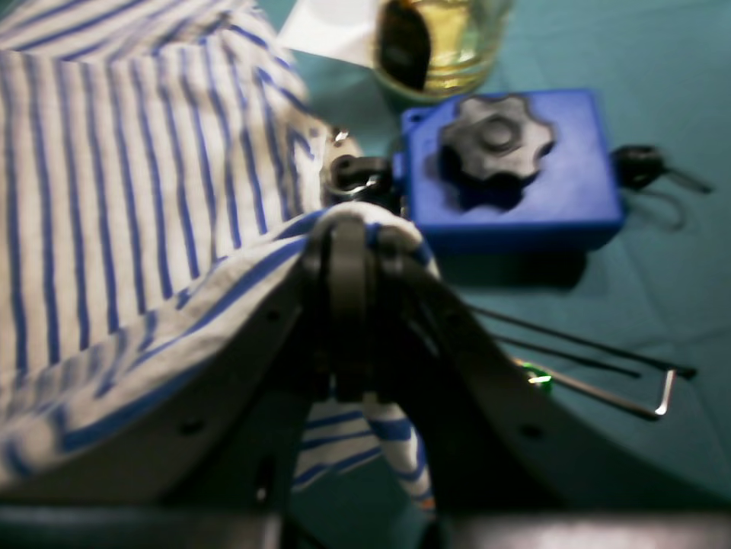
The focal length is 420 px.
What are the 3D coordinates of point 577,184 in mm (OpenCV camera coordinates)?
(123, -52, 243)

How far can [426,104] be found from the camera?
0.310 metres

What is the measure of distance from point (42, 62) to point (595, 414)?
0.448m

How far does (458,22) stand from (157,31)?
0.752ft

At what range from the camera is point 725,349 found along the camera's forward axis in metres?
0.259

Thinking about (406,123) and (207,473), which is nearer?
(207,473)

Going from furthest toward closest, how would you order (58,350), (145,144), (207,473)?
(145,144), (58,350), (207,473)

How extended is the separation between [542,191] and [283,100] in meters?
0.191

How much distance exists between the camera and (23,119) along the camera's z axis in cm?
29.2

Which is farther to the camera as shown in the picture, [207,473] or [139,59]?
[139,59]

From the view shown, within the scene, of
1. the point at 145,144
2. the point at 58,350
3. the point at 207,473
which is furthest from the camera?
the point at 145,144

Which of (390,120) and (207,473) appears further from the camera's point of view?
(390,120)

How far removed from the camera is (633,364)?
25.4 cm

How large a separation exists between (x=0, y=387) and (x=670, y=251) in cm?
42.4

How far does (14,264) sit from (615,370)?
1.232 ft

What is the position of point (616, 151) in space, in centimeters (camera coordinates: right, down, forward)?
(15.9, -7.8, 26.4)

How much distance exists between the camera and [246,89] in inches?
12.07

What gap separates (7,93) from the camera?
0.972ft

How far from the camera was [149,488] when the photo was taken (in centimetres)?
4.6

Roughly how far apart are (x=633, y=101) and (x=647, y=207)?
91 millimetres

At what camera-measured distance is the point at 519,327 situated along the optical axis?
259 mm

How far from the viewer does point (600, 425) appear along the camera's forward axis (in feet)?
0.789

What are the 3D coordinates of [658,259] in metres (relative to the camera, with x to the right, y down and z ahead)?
(0.196, -0.010, 0.279)
